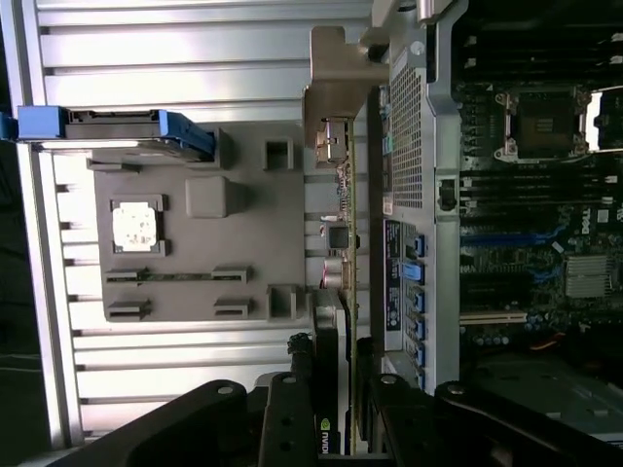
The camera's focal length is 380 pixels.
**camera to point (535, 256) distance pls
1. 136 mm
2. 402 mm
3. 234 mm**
2

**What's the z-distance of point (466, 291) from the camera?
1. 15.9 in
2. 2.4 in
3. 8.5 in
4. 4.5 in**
1

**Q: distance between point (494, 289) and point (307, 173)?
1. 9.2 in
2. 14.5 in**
1

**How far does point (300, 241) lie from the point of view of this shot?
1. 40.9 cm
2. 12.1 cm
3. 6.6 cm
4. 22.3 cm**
1

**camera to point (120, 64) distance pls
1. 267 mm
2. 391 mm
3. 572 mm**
2

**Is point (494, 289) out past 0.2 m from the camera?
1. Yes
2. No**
1

